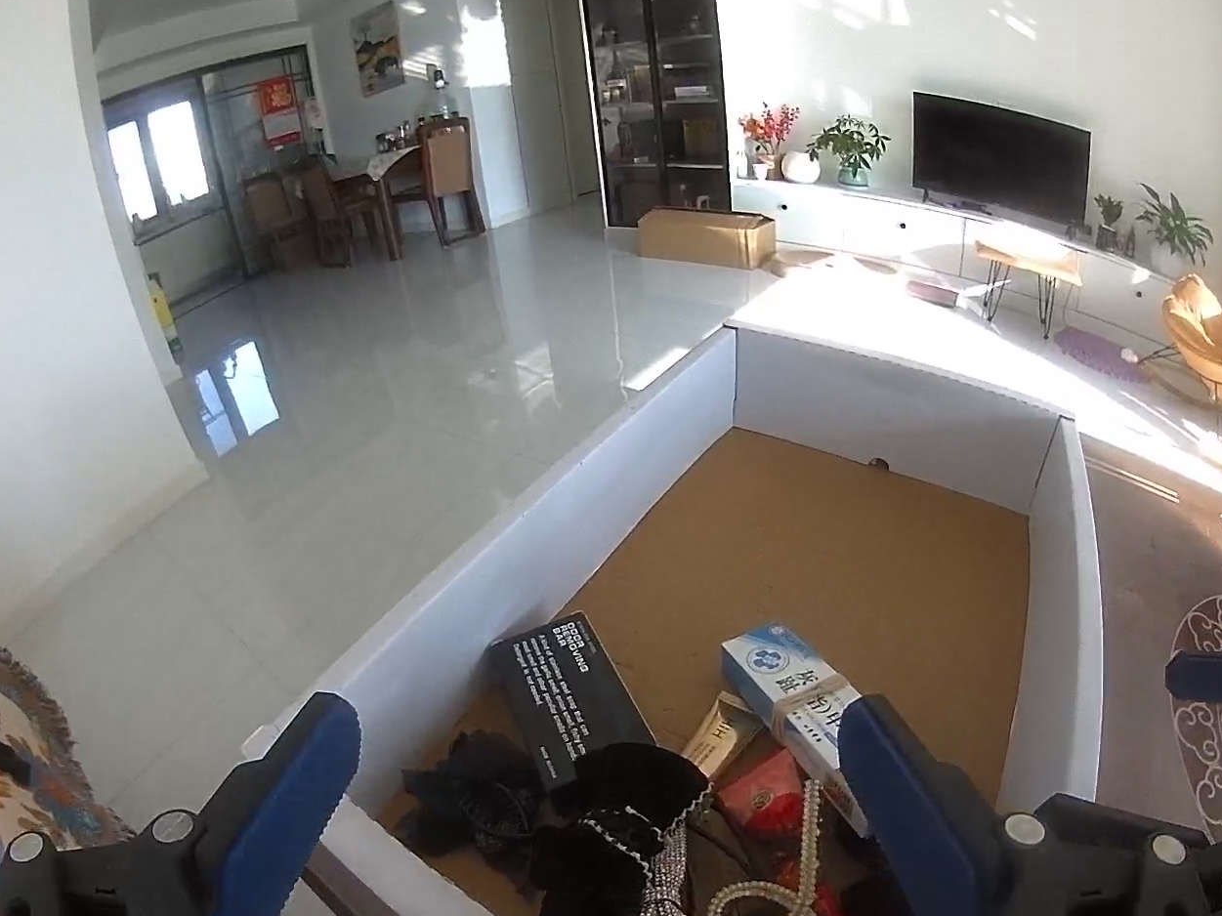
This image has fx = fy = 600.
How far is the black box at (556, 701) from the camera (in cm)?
30.8
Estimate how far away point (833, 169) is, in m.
2.375
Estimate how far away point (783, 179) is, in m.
2.537
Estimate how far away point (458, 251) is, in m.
3.471
